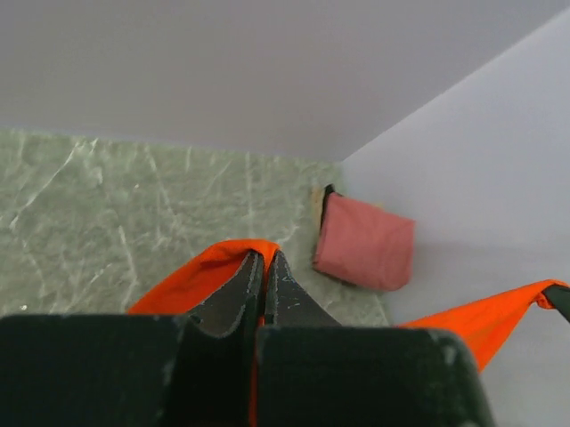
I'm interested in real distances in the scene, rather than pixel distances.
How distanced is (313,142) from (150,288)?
0.533m

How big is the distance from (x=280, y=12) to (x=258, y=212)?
405 millimetres

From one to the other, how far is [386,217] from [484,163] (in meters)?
0.247

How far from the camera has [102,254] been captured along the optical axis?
535mm

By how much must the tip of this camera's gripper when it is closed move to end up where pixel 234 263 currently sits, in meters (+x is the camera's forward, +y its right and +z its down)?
(0.025, -0.019, 0.006)

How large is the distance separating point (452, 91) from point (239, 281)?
881 mm

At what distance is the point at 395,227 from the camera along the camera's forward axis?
861 millimetres

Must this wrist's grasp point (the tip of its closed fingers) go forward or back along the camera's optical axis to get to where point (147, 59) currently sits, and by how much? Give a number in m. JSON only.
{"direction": "forward", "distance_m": 0.336}

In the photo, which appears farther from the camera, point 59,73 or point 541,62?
point 541,62

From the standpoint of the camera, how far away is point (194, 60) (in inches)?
20.24

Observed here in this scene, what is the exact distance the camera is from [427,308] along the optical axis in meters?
0.874

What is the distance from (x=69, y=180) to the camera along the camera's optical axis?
0.548m

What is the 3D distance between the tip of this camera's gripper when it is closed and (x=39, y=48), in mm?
461

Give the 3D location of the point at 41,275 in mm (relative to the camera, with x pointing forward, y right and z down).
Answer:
(475, -334, 82)

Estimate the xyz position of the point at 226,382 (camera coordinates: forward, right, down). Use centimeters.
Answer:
(5.7, -0.9, 2.8)

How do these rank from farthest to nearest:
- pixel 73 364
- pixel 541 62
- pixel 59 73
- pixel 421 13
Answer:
pixel 541 62
pixel 421 13
pixel 59 73
pixel 73 364

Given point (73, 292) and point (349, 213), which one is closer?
point (73, 292)

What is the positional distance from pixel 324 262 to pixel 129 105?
19.48 inches

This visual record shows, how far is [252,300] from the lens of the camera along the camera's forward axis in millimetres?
91

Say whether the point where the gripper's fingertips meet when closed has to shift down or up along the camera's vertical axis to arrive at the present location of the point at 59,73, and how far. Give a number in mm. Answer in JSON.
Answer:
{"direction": "up", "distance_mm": 210}

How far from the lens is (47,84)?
0.476 metres

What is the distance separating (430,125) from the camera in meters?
0.860

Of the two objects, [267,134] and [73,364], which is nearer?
[73,364]

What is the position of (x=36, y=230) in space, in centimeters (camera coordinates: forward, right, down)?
(49.3, -35.3, 2.2)

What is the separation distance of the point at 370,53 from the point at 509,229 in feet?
1.547

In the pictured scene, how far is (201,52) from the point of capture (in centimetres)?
50.3

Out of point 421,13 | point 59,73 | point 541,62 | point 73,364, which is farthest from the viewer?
point 541,62
